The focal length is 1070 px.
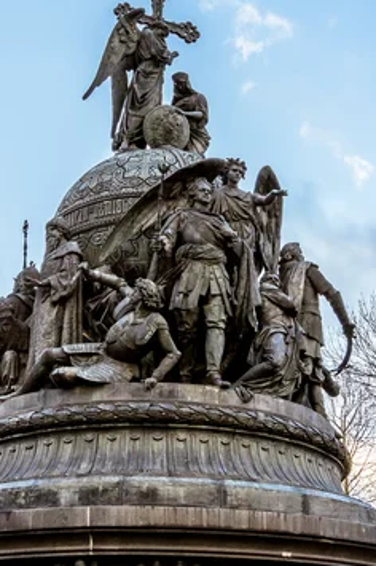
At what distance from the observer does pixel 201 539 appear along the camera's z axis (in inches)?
362

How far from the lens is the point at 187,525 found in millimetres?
9080

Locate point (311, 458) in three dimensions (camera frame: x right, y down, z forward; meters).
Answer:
(1.29, 1.82, 11.26)

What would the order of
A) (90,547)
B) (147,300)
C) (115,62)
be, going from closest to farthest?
(90,547), (147,300), (115,62)

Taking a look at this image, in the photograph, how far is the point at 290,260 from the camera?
1316cm

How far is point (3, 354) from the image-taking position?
42.1ft

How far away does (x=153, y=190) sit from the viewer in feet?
40.8

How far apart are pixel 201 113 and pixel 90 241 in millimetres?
3010

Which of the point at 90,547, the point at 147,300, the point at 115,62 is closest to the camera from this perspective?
the point at 90,547

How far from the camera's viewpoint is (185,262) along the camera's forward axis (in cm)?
1134

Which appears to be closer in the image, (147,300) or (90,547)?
(90,547)

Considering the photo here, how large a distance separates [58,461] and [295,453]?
2.45 metres

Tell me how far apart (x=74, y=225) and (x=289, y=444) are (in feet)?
14.9

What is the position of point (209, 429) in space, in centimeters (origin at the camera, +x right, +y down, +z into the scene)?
(21, 142, 1044)

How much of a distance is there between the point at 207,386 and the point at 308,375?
6.78 feet

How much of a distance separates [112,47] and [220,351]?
674 cm

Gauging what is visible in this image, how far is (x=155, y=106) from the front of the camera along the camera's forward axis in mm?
15813

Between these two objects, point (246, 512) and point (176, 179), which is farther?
point (176, 179)

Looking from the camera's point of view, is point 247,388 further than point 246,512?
Yes

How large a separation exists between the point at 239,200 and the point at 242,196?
0.24 ft

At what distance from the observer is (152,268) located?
11.5m

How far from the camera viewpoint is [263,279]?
1240cm

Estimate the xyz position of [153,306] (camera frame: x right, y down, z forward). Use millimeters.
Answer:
(-352, 244, 10953)
